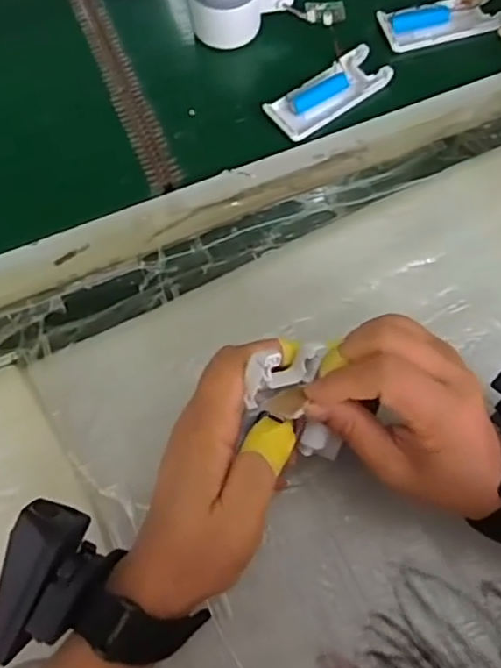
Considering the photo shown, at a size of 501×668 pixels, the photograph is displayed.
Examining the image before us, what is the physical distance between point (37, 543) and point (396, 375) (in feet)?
0.588

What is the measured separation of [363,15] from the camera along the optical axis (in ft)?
1.721

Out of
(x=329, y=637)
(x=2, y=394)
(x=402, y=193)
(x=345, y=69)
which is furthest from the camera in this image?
(x=345, y=69)

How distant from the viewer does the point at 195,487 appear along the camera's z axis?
27.9 cm

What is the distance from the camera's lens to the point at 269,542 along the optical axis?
0.384m

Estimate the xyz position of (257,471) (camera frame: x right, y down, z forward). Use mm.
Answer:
(3, 61, 277)

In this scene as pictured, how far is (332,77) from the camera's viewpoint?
19.54 inches

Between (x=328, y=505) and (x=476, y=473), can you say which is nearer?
(x=476, y=473)

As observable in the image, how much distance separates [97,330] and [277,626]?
222 mm

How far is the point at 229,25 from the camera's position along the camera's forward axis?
0.508 m

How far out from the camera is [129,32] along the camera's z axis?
531 mm

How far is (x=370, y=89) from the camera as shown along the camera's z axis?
49.7 centimetres

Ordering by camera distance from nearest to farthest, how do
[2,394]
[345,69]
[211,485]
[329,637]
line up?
[211,485]
[329,637]
[2,394]
[345,69]

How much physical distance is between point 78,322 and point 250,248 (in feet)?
0.435

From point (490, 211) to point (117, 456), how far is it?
310 millimetres

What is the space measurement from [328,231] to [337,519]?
200 mm

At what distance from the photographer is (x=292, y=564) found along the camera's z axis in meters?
0.380

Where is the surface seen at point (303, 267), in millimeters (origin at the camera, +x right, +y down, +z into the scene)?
(37, -46, 434)

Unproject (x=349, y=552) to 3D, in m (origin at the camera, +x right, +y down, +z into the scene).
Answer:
(0.061, 0.135, 0.381)

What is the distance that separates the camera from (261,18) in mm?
524

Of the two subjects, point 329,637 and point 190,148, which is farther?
point 190,148

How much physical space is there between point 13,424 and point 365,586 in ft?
0.789

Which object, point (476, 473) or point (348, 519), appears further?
point (348, 519)
